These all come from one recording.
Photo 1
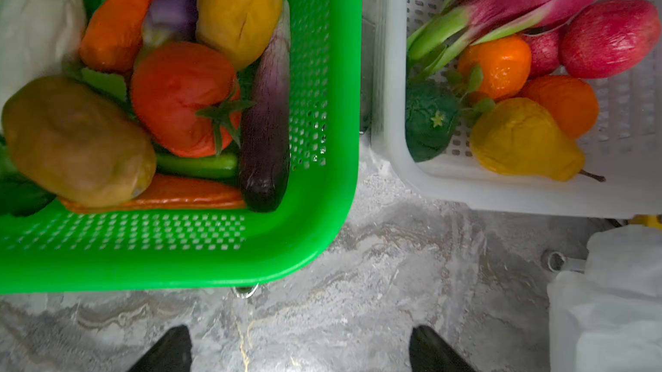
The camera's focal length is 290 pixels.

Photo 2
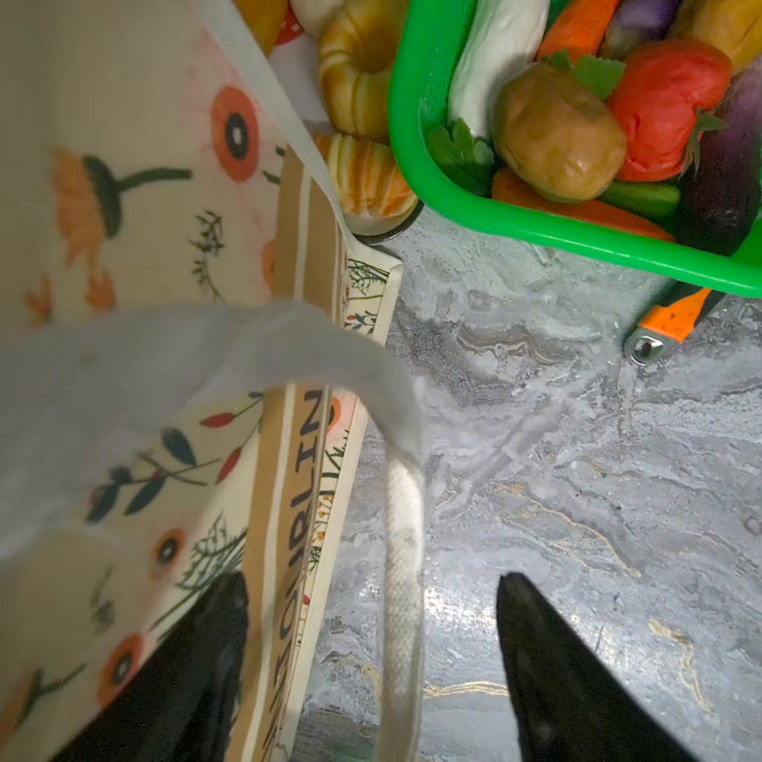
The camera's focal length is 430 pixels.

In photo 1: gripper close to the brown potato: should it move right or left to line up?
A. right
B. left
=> B
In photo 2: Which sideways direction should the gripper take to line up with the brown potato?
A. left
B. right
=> B
